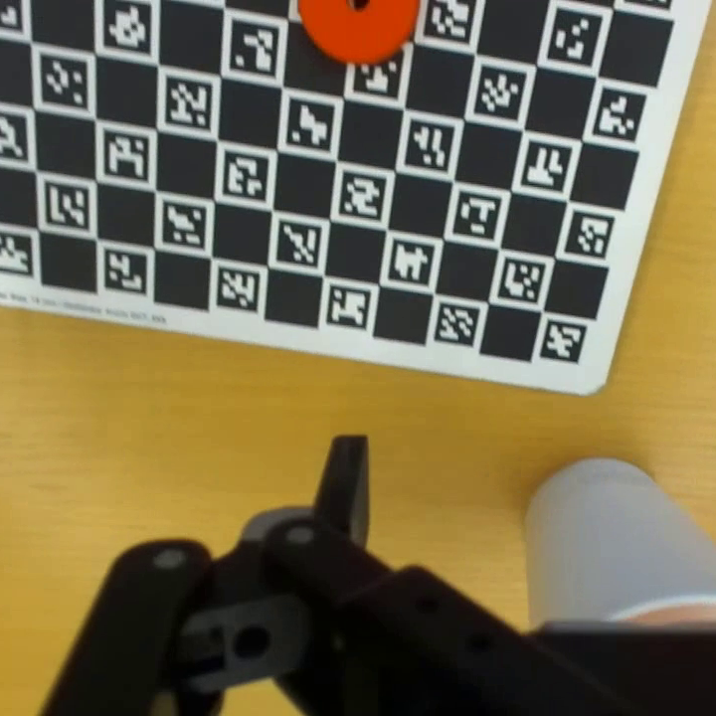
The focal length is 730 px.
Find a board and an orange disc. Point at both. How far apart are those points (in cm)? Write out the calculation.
Board: pixel (109, 160), depth ≈ 24.7 cm
Orange disc: pixel (361, 36), depth ≈ 22.3 cm
Difference in the image plane ≈ 9.3 cm
Depth difference = 24.7 - 22.3 = 2.4 cm
Distance = sqrt(difference in the image plane^2 + depth difference^2) = sqrt(9.3^2 + 2.4^2) = 9.6 cm
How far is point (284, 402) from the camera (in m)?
0.286
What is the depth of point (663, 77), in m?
0.236
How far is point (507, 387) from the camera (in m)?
0.285
